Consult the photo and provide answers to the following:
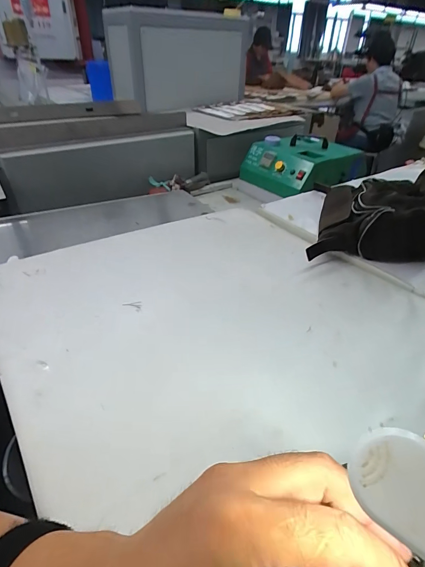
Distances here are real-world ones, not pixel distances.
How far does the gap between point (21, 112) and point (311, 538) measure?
163.6cm

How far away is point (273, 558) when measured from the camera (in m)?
0.122

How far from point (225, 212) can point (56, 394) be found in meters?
0.542

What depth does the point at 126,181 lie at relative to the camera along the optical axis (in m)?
1.127

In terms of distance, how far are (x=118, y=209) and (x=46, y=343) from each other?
0.482m

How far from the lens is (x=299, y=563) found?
122 mm

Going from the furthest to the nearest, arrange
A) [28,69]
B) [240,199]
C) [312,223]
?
[28,69] > [240,199] > [312,223]

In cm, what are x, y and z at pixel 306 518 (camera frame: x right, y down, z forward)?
(3.7, 9.1, 12.9)

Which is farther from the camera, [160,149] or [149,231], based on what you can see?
[160,149]

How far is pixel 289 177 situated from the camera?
115.9cm

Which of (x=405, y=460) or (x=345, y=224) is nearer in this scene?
(x=405, y=460)

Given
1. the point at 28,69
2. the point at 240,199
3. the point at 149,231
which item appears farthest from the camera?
the point at 28,69

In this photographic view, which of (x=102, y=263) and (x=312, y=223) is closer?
(x=102, y=263)

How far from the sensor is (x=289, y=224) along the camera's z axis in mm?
766

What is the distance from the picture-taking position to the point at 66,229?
2.531ft

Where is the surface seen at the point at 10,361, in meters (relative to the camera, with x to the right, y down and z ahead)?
(-0.255, 0.099, 0.420)

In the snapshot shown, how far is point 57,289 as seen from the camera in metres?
0.539

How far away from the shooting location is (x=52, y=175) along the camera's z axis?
107.9 centimetres

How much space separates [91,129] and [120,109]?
0.339 metres

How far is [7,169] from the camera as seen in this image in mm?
1001

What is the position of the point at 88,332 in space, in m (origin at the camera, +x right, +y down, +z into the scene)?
(-0.174, 0.068, 0.470)

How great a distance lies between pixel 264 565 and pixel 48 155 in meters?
1.179

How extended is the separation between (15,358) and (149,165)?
40.76 inches
